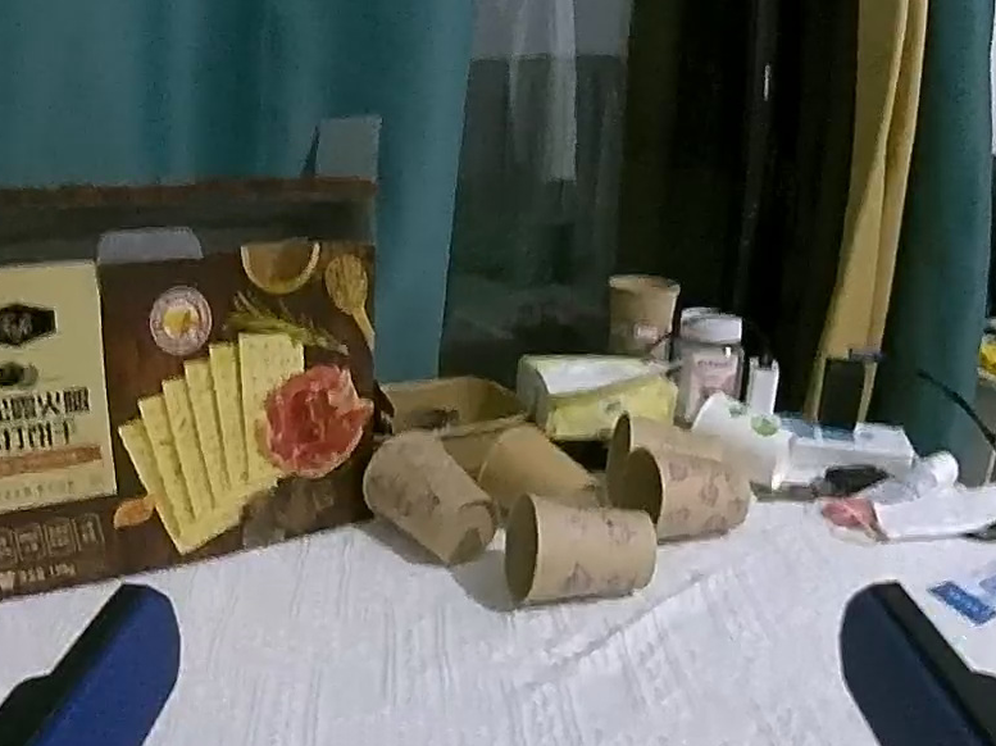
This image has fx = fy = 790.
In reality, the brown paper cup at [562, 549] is 0.06 metres wide.
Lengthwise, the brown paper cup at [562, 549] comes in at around 0.10 metres.
